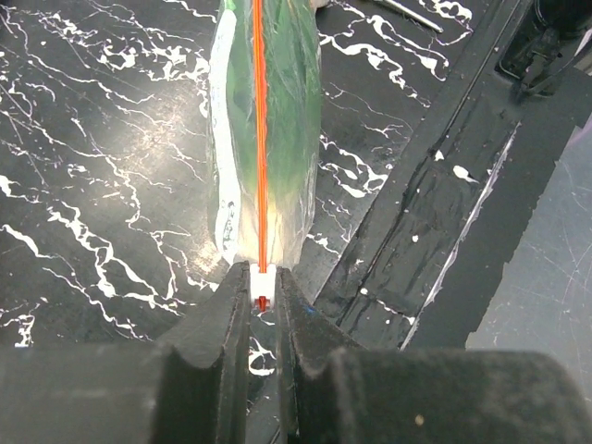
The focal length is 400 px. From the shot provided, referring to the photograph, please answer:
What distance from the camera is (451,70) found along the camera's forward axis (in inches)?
18.40

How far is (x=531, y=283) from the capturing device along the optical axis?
16.62 inches

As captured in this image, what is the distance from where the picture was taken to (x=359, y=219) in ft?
1.389

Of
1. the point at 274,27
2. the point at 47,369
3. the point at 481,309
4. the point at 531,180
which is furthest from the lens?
the point at 531,180

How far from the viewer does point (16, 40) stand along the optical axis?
0.436 meters

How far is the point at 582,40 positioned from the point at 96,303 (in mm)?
604

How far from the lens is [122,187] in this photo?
411mm

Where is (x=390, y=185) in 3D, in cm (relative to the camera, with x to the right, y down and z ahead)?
(10.1, -3.9, 43.7)

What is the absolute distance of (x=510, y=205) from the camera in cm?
43.7

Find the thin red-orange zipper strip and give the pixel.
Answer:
(260, 139)

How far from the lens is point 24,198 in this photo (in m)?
0.400

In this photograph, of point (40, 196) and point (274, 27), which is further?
point (40, 196)

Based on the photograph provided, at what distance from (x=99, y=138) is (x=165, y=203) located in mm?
105

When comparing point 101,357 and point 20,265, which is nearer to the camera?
point 101,357

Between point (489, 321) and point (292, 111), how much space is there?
1.104 feet

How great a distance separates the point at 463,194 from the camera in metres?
0.438

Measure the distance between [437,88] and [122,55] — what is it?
1.174 feet

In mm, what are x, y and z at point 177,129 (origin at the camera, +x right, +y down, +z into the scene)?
(-130, -101, 428)
